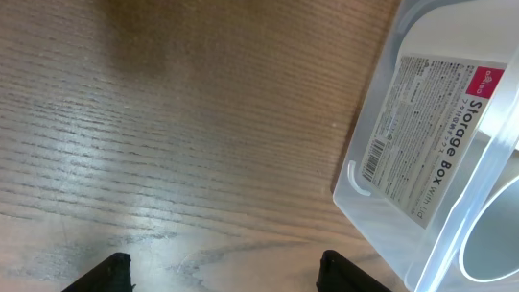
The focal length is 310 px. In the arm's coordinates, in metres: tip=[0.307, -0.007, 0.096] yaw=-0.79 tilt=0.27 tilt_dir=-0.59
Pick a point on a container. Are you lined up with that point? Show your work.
Container: at (456, 36)
Where the gripper would land: (174, 145)
Offset right in the image ≈ 0.127 m
Offset up in the image ≈ 0.066 m
Image right, in the arm's axes = (cos(yaw), sin(yaw)) = (cos(-0.79), sin(-0.79)) = (0.704, -0.710)
Image up, in the arm's axes = (-sin(yaw), cos(yaw)) = (0.710, 0.704)
Move = offset right × image right + offset up × image up = 0.127 × (0.704, -0.710) + 0.066 × (0.710, 0.704) = (0.136, -0.044) m
New position = tip + move = (0.307, -0.007) + (0.136, -0.044) = (0.443, -0.051) m
Distance to move = √(0.136² + (-0.044)²) = 0.143 m
Lined up (within 0.02 m)? 0.143 ≥ 0.02, so no
